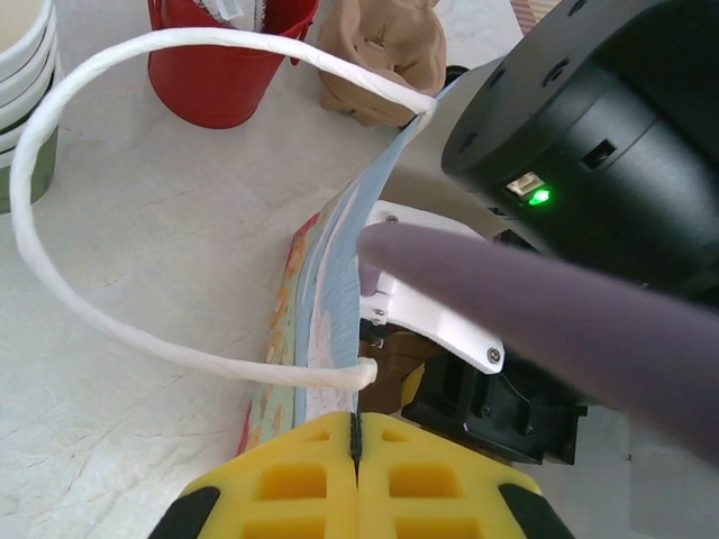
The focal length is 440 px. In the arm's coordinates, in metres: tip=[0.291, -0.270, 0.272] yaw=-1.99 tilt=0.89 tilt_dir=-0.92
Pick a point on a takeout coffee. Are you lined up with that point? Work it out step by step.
Takeout coffee: at (43, 177)
Spot straight below the gripper: (167, 416)
Offset right in the image ≈ -0.091 m
Offset up in the image ≈ 0.135 m
Image right, in the arm's axes = (cos(yaw), sin(yaw)) = (cos(-1.99), sin(-1.99)) = (-0.407, -0.913)
Image up, in the arm's axes = (-sin(yaw), cos(yaw)) = (0.913, -0.407)
Move = offset right · image right + offset up · image up = -0.091 · (-0.407, -0.913) + 0.135 · (0.913, -0.407) = (0.160, 0.028) m
Target = tip + move = (0.291, -0.270) + (0.160, 0.028) = (0.451, -0.242) m
Distance to move = √(0.160² + 0.028²) = 0.162 m
Lined up (within 0.02 m)? 0.162 ≥ 0.02, so no
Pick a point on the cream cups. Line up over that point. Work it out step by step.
Cream cups: at (23, 46)
Spot straight below the gripper: (167, 416)
Offset right in the image ≈ -0.087 m
Offset up in the image ≈ 0.126 m
Image right, in the arm's axes = (cos(yaw), sin(yaw)) = (cos(-1.99), sin(-1.99)) = (-0.407, -0.913)
Image up, in the arm's axes = (-sin(yaw), cos(yaw)) = (0.913, -0.407)
Move = offset right · image right + offset up · image up = -0.087 · (-0.407, -0.913) + 0.126 · (0.913, -0.407) = (0.150, 0.028) m
Target = tip + move = (0.291, -0.270) + (0.150, 0.028) = (0.441, -0.242) m
Distance to move = √(0.150² + 0.028²) = 0.153 m
Lined up before the move (within 0.02 m)? 0.153 ≥ 0.02, so no
